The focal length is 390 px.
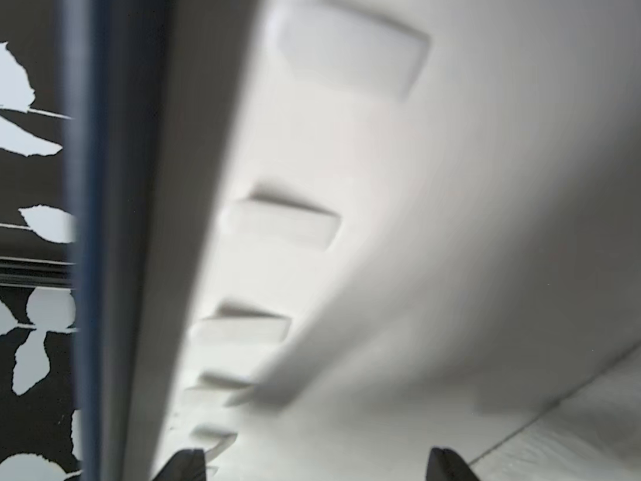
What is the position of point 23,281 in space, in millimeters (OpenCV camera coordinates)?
(-494, 63, 638)

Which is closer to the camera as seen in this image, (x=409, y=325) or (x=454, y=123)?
(x=454, y=123)

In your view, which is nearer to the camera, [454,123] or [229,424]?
[454,123]

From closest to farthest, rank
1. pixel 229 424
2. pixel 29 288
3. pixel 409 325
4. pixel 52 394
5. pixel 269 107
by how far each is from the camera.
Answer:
pixel 269 107 → pixel 409 325 → pixel 229 424 → pixel 52 394 → pixel 29 288

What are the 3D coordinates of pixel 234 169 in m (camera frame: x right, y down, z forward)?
(-0.013, -0.010, 0.058)

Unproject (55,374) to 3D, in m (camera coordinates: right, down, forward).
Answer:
(-0.410, 0.193, 0.595)

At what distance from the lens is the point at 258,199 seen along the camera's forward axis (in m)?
0.06

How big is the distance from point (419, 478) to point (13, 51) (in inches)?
19.97

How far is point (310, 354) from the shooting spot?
0.297 feet

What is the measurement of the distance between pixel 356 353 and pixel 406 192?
0.04m

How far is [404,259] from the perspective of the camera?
0.240 feet

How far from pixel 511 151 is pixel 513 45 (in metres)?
0.01

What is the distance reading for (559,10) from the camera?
47mm

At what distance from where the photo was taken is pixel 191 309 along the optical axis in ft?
0.25

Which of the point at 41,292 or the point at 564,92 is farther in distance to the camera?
the point at 41,292

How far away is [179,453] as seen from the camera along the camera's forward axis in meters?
0.09

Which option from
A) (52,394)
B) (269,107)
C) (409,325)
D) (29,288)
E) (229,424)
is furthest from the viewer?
(29,288)

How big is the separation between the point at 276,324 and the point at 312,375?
20mm

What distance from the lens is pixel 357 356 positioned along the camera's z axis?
0.09m

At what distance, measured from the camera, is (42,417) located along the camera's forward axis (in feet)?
1.84

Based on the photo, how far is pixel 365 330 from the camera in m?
0.09

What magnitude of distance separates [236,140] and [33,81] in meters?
0.50

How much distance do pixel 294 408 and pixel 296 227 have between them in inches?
2.38
